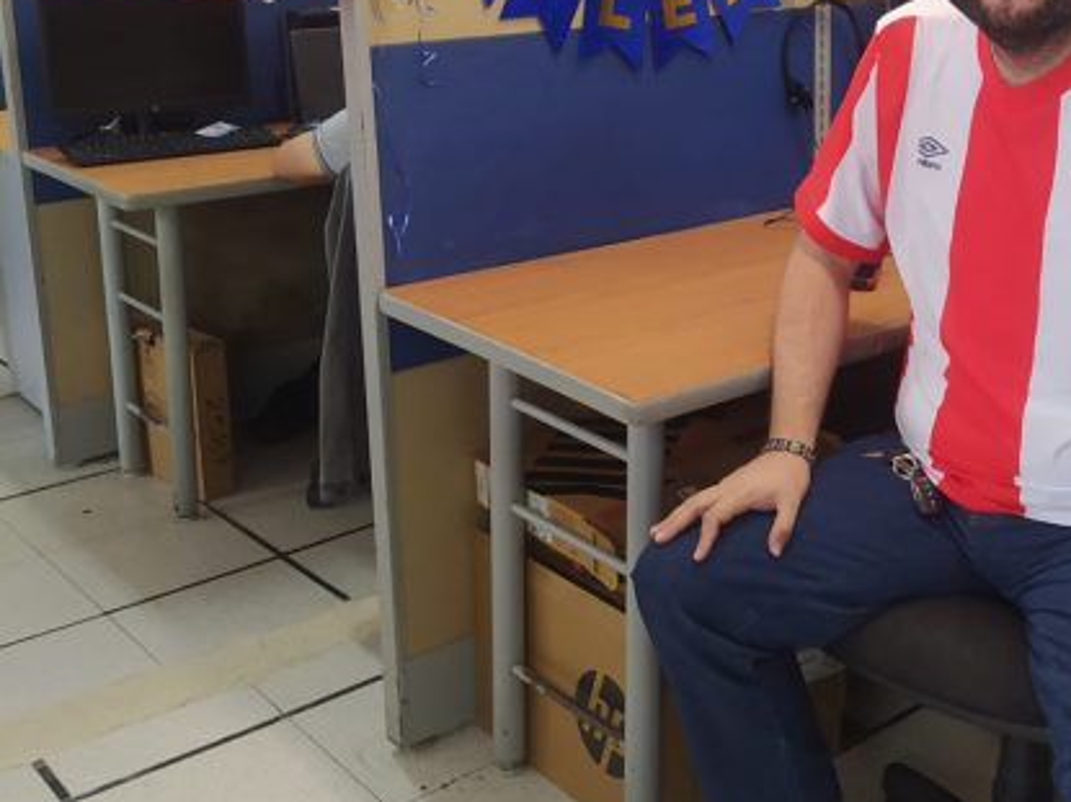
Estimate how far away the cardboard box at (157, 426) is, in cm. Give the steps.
Endpoints: (193, 331), (208, 504)
Real span ≈ 38.5 cm
Span in the image = √((208 − 193)² + (504 − 331)²) = 174 px
Focal length ≈ 1440 px
Depth = focal length × real span / span in the image = 1440 × 38.5 / 174 = 318.6 cm
